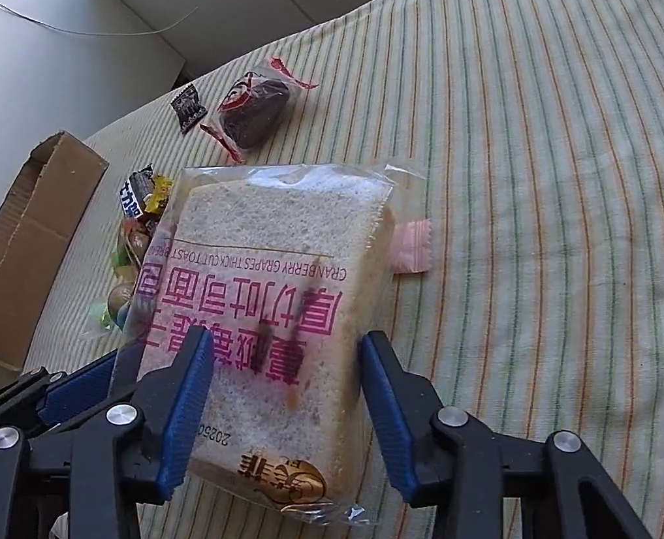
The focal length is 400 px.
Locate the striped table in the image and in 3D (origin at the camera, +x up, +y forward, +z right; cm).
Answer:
(605, 216), at (1.7, 12.3, 10.2)

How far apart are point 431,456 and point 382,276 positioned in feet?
0.192

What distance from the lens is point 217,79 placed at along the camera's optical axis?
31.9 centimetres

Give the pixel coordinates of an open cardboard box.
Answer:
[36,243]

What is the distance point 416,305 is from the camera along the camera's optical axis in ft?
0.499

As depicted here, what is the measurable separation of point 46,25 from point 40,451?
2.383 ft

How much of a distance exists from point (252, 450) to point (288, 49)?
0.922ft

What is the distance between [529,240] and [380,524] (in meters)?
0.114

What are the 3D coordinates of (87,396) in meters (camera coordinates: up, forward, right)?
(-0.053, 0.132, -0.094)

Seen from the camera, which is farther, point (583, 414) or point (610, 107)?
point (610, 107)

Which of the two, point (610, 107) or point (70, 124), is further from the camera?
point (70, 124)

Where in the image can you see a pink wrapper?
[411,249]

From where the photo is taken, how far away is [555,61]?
156 millimetres

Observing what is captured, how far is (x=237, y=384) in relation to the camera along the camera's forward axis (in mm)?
114

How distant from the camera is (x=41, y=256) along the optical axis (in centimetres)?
32.0

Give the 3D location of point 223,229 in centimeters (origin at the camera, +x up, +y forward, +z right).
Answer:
(1.3, 13.0, -3.6)

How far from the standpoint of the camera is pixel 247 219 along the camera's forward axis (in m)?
0.129

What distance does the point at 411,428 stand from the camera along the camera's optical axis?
0.078 m

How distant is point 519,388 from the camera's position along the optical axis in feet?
0.390

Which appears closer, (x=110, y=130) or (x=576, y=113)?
(x=576, y=113)
